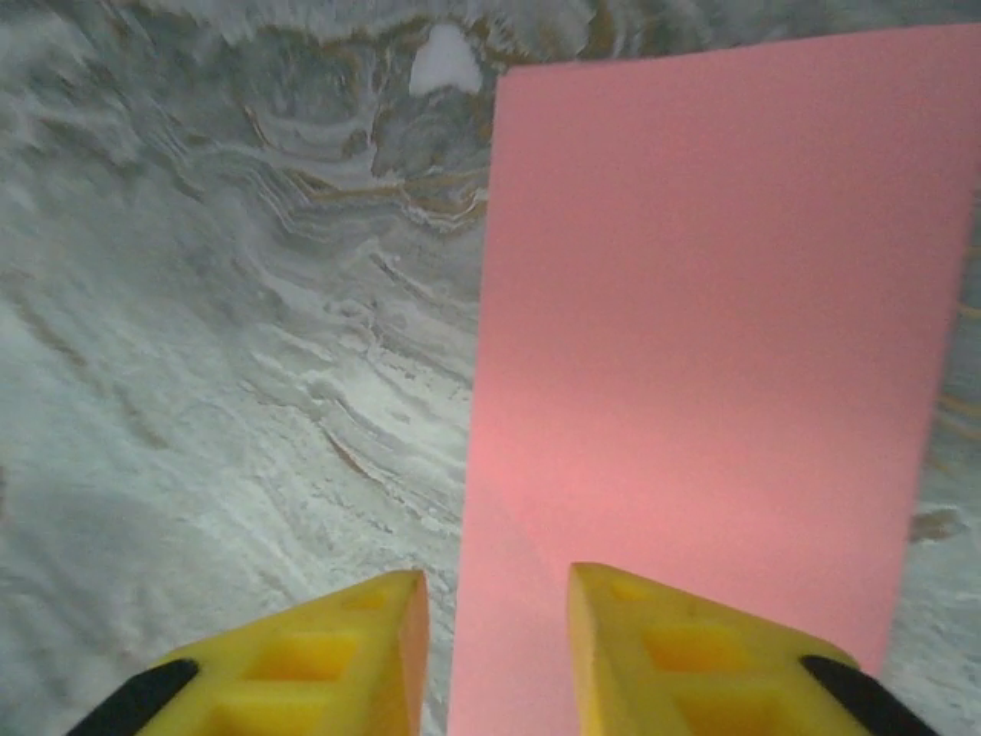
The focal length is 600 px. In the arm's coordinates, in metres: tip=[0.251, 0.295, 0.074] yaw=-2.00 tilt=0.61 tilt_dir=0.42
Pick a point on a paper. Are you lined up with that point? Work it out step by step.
Paper: pixel (727, 230)
Where the gripper would land, going straight down: (610, 502)
Error right in the image ≈ 0.027 m
Error up in the image ≈ 0.062 m
Image right, in the arm's axes = (cos(yaw), sin(yaw)) = (cos(-2.00), sin(-2.00)) = (-0.416, -0.909)
Image up, in the arm's axes = (-sin(yaw), cos(yaw)) = (0.909, -0.416)
Move = error right * image right + error up * image up = 0.027 * (-0.416, -0.909) + 0.062 * (0.909, -0.416) = (0.045, -0.050) m
New position = tip + move = (0.251, 0.295) + (0.045, -0.050) = (0.296, 0.245) m
Length of the move = sqrt(0.045^2 + (-0.050)^2) = 0.067 m
Lined up (within 0.02 m)? 0.067 >= 0.02, so no
